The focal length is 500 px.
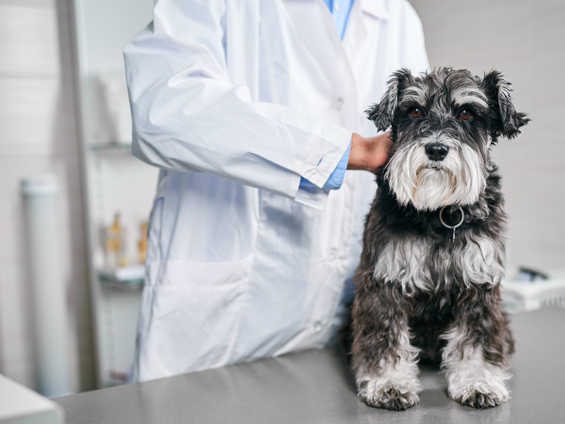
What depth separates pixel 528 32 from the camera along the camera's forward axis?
2505 mm

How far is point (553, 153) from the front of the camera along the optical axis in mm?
2442

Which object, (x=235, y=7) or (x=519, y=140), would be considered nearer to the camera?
(x=235, y=7)

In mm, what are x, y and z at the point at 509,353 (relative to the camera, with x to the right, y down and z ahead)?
(456, 284, 985)

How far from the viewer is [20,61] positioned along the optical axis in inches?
104

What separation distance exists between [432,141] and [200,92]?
0.47 metres

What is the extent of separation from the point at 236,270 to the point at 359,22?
2.25 feet

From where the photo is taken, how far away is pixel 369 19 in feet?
4.19

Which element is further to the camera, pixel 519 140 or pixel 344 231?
pixel 519 140

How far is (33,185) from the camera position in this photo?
2.28m

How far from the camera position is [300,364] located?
1.13 meters

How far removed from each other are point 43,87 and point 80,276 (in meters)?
1.06

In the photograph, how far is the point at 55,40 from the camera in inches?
108

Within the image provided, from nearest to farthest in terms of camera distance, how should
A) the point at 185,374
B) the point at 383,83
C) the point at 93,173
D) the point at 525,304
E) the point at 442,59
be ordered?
the point at 185,374, the point at 383,83, the point at 525,304, the point at 93,173, the point at 442,59

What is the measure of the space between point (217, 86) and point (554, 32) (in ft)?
6.98

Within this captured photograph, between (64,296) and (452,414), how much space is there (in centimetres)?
213

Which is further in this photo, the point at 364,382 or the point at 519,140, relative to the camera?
the point at 519,140

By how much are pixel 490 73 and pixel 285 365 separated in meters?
0.75

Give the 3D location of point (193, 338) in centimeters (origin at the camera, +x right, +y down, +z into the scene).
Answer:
(-21, 30, 117)

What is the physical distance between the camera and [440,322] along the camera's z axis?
893 millimetres

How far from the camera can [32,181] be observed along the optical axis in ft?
7.48

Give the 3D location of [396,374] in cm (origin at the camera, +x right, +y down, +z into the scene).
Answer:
(20, 29, 87)

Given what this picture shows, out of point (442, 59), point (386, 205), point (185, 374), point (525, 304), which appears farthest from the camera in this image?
point (442, 59)
